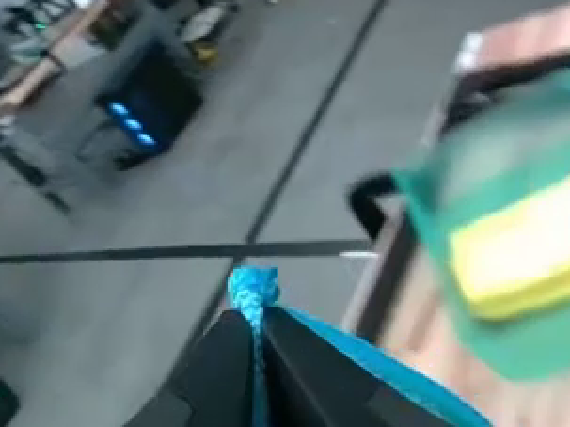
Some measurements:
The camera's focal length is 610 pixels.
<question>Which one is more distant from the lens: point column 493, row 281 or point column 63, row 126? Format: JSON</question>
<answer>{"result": "point column 63, row 126"}</answer>
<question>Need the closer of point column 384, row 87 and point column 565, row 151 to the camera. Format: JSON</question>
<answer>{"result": "point column 565, row 151"}</answer>
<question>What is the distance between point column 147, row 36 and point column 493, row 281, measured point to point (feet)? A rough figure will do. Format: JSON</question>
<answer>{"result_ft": 11}</answer>
